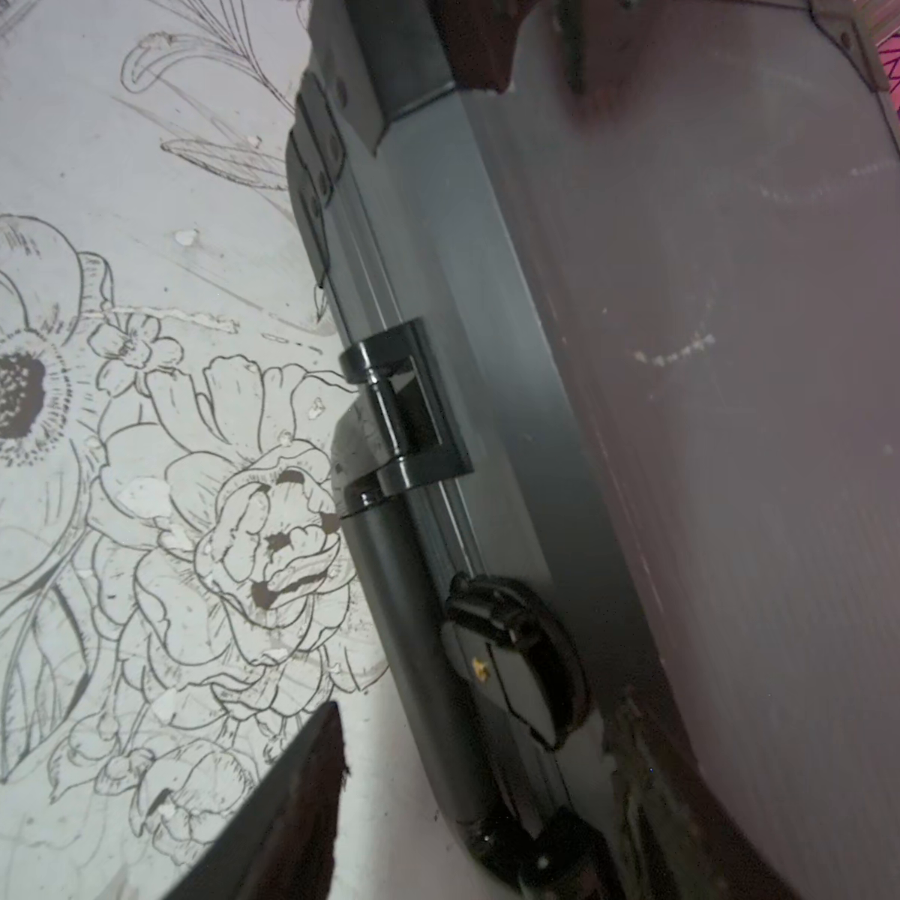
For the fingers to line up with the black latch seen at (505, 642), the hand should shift 0.005 m right.
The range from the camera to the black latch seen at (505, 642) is 0.108 m.
